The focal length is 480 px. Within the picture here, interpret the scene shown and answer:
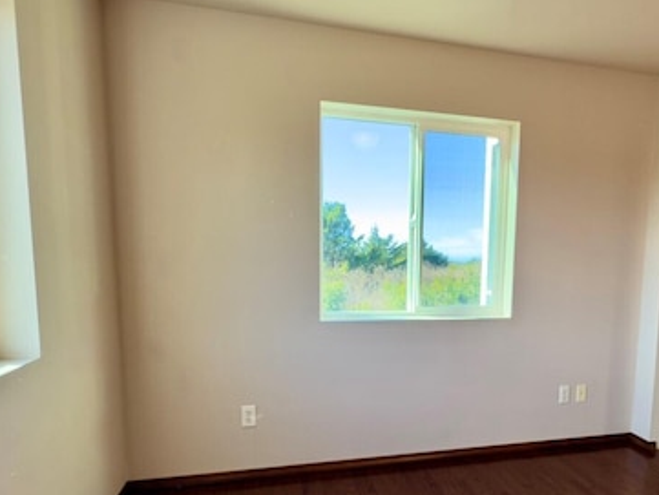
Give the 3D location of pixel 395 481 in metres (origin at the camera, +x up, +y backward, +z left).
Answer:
(-1.37, -2.64, -0.39)

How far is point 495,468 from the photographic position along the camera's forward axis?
275cm

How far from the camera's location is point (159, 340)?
2.68m

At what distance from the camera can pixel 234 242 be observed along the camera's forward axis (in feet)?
8.94

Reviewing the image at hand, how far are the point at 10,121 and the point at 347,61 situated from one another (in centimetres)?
165

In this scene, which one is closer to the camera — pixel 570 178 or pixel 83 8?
pixel 83 8

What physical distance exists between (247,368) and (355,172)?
4.16 ft

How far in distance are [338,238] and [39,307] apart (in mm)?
1504

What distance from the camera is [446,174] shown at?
3.00 meters

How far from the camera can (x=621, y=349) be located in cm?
303

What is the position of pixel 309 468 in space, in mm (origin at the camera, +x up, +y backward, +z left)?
(-1306, -2739, 110)

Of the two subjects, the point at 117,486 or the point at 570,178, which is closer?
the point at 117,486

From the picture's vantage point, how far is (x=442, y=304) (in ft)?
9.77

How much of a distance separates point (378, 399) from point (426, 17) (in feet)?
6.87

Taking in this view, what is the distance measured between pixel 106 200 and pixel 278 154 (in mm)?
857

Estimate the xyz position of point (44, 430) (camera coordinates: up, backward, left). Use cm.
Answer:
(-65, -178, 97)

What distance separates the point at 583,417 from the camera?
2992 millimetres

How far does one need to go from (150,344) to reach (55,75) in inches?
50.3

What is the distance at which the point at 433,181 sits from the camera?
2.98m

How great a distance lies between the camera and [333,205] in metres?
2.87
